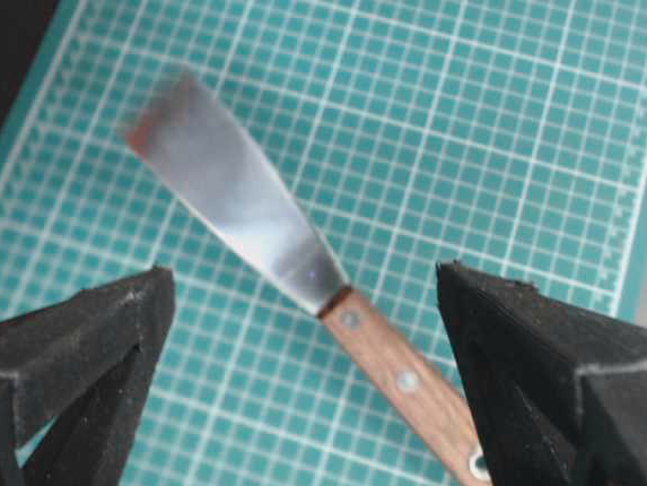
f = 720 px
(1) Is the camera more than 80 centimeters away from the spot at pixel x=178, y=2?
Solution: no
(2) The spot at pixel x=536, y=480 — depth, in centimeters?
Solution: 11.9 centimeters
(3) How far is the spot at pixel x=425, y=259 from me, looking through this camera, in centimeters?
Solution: 30.5 centimeters
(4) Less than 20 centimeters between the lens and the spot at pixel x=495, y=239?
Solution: no
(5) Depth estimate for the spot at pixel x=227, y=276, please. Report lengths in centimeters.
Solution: 30.4 centimeters
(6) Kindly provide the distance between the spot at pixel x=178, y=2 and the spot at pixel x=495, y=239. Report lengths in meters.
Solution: 0.183 meters
